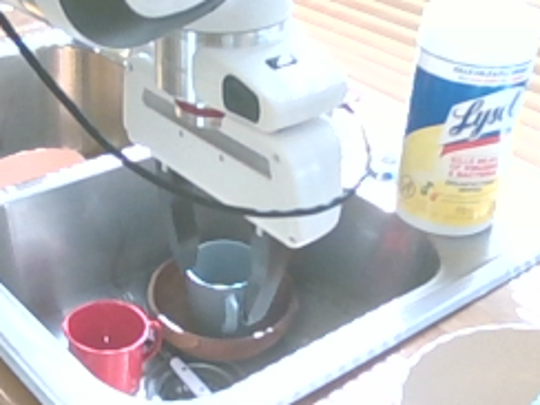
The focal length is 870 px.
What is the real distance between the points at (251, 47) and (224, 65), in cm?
2.1
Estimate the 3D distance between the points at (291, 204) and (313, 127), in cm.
4.7
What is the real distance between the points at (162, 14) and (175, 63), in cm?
8.6
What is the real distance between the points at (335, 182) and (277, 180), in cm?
3.5
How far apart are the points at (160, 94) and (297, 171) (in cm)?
14.7
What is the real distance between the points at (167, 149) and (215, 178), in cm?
5.6
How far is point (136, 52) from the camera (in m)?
0.611
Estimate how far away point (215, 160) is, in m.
0.579
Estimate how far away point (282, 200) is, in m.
0.535
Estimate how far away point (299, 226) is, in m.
0.531
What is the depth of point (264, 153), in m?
0.537
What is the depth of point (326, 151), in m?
0.517
